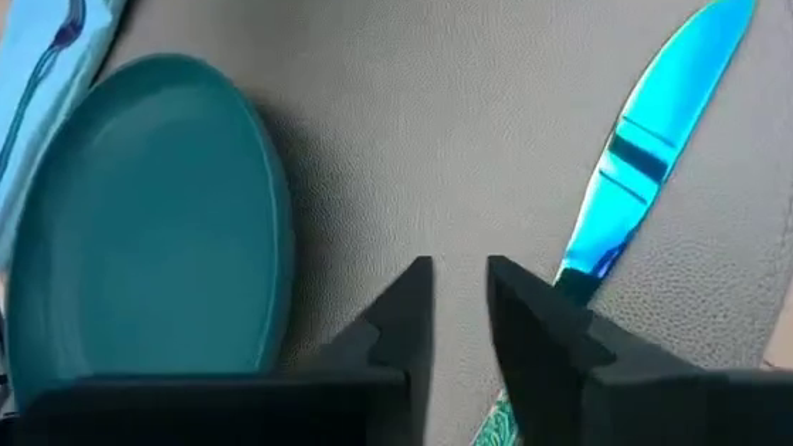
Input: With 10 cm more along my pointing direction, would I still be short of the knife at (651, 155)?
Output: No
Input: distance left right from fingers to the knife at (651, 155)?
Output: Right by 6.4 cm
